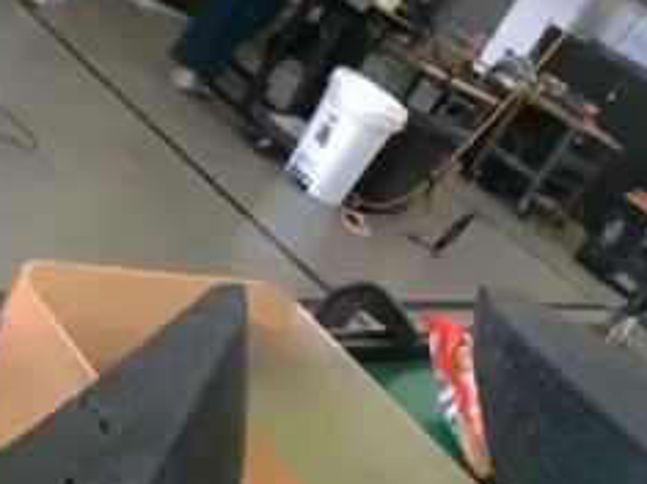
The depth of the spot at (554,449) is 8.4 centimeters.
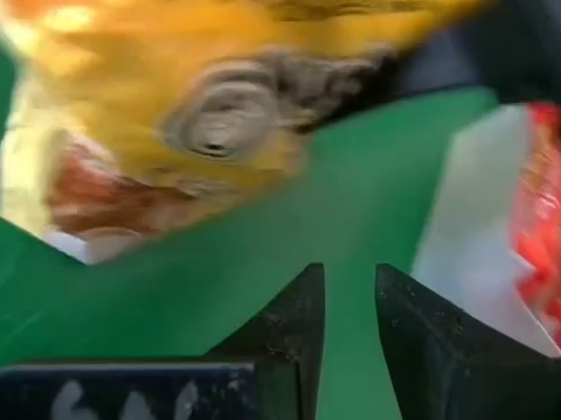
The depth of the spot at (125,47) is 7.5 centimeters.
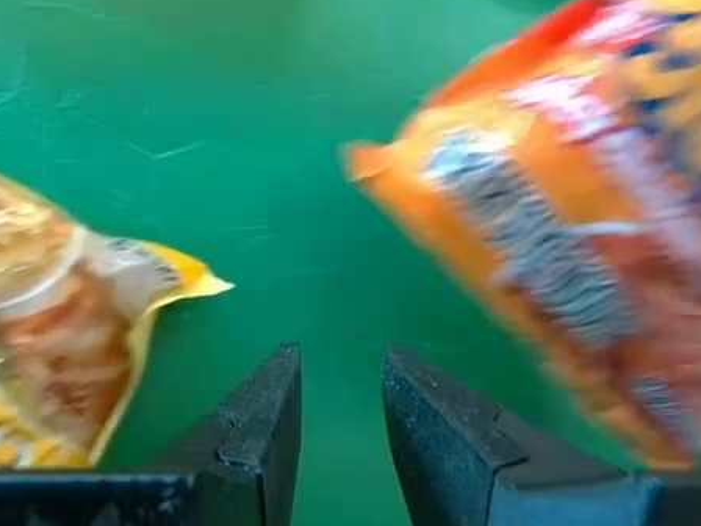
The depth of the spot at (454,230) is 11.4 centimeters.
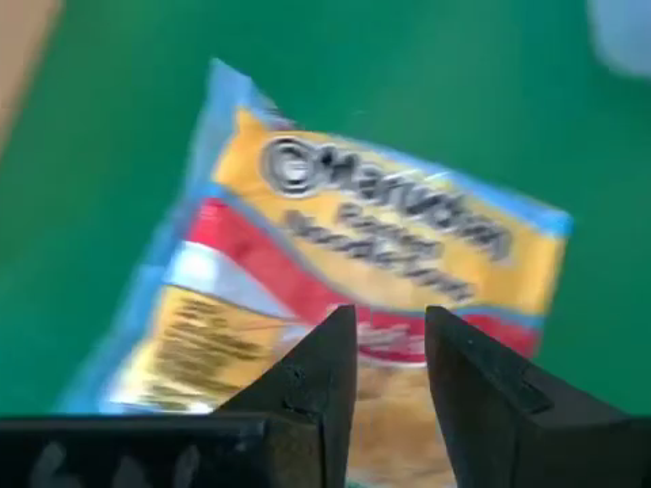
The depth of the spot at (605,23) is 22.3 centimeters.
